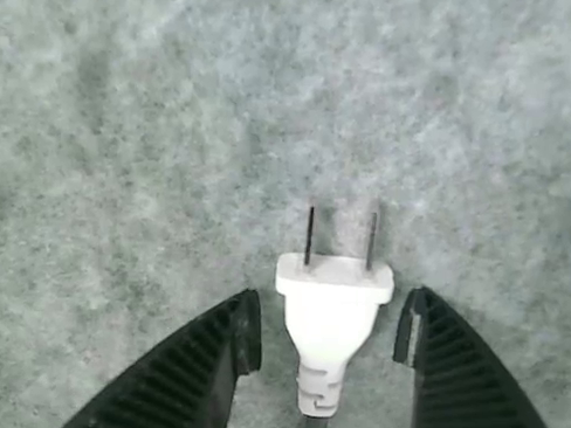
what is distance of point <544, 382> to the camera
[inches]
5.6 in

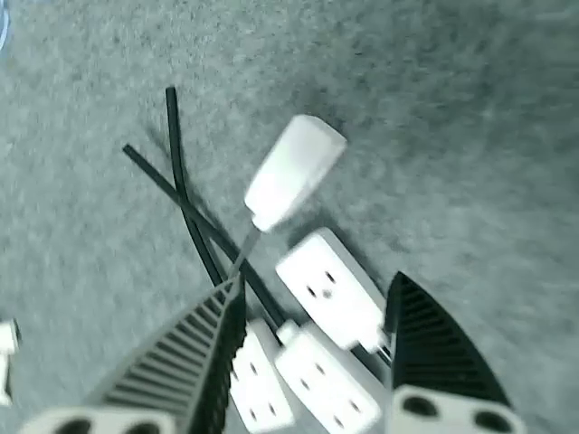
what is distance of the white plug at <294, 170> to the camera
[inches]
7.6 in

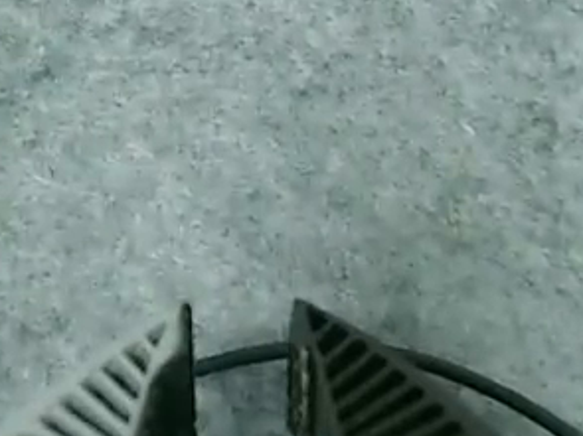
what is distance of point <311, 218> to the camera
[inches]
7.5 in

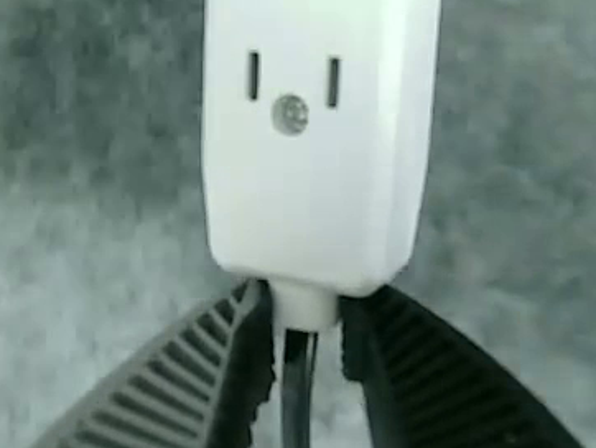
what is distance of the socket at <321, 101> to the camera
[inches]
4.2 in

